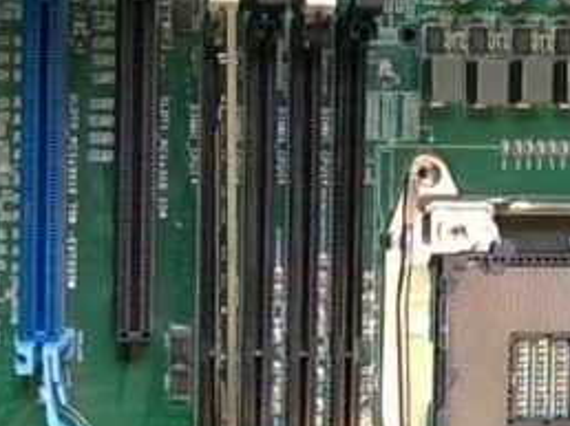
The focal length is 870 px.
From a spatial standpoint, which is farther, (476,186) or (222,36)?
(476,186)

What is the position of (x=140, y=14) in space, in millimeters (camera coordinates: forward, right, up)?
(190, -32, 45)

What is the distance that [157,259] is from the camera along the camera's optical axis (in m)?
0.20

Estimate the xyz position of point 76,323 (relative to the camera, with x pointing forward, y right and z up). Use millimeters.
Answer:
(199, -48, -25)

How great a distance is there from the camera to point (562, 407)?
0.718 ft

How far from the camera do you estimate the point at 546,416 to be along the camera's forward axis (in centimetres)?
21.8

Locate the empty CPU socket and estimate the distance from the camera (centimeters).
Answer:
[542, 369], 21.7 centimeters

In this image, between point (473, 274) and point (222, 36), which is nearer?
point (222, 36)

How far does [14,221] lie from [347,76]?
8.3 cm

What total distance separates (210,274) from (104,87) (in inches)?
1.95

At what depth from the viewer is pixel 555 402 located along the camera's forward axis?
0.22 meters

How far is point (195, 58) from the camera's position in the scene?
19.8 centimetres

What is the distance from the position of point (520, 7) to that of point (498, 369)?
8.5 cm

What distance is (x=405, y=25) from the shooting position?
0.21 metres

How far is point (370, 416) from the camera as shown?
211mm

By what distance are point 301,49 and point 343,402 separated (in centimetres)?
8.2

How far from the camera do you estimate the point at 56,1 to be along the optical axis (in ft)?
0.61
